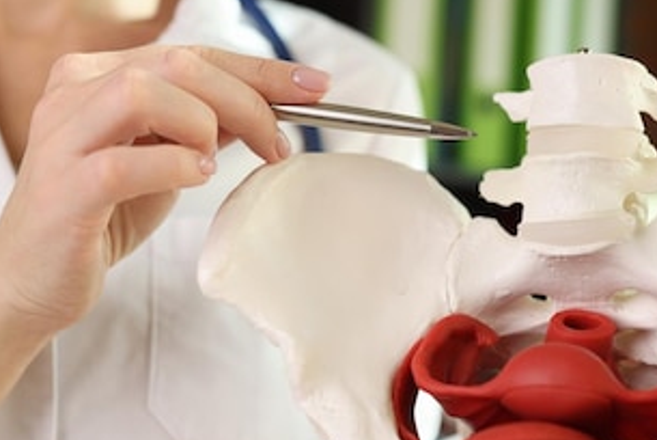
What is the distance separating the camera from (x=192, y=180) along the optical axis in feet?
2.41

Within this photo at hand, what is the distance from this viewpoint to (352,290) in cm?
70

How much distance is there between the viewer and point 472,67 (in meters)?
1.90

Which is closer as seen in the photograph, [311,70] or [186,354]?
[311,70]

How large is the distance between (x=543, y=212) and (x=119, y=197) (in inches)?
8.3

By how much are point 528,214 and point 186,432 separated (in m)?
0.36

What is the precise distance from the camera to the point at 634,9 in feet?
8.14

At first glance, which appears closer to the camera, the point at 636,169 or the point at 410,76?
the point at 636,169

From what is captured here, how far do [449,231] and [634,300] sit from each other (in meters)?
0.10

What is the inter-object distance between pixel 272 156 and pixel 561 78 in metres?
0.18

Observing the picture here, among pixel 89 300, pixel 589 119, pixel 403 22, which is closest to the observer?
pixel 589 119

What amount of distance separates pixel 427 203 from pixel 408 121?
0.07 m

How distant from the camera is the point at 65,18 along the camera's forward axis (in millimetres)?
1037

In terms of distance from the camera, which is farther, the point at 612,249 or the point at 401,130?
the point at 401,130

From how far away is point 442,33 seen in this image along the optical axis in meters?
1.90

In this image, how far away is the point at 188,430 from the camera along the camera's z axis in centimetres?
94

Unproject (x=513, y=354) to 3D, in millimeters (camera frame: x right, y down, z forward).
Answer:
(87, 63, 675)

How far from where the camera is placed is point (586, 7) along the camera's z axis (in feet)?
6.46

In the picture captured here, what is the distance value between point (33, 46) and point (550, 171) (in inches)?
19.8

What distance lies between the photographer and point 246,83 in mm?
764

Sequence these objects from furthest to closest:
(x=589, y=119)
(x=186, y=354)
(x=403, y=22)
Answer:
(x=403, y=22)
(x=186, y=354)
(x=589, y=119)

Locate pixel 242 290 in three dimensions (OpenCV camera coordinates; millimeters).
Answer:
(-40, 33, 680)

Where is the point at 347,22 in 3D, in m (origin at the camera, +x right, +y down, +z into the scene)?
(0.03, -0.26, 1.92)
